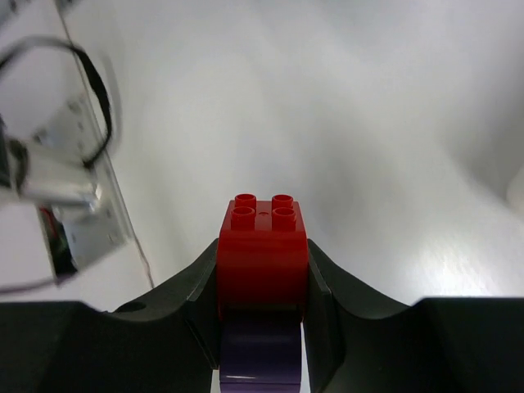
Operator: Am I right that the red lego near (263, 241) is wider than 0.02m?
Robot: yep
